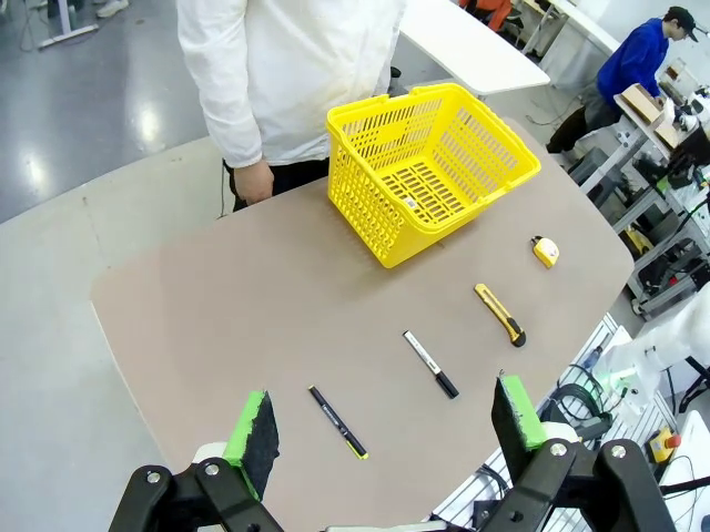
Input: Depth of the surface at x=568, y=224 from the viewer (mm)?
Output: 936mm
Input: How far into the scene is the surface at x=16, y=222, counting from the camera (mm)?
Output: 1371mm
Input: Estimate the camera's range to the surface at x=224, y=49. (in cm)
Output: 51.0cm
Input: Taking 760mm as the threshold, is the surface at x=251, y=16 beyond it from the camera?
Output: no
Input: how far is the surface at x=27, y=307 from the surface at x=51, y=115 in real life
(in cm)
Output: 119.7cm
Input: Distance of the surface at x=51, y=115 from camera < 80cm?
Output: no
